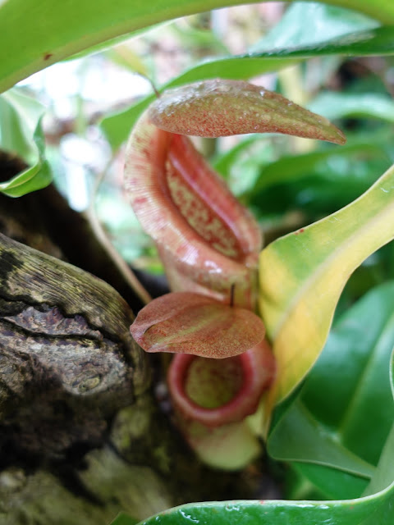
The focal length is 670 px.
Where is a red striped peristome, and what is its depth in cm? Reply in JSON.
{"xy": [192, 217], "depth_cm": 22.7}
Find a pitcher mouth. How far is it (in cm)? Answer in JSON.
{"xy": [235, 402], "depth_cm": 23.2}
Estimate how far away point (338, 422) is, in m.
0.265
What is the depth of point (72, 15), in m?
0.197
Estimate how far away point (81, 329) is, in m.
0.192
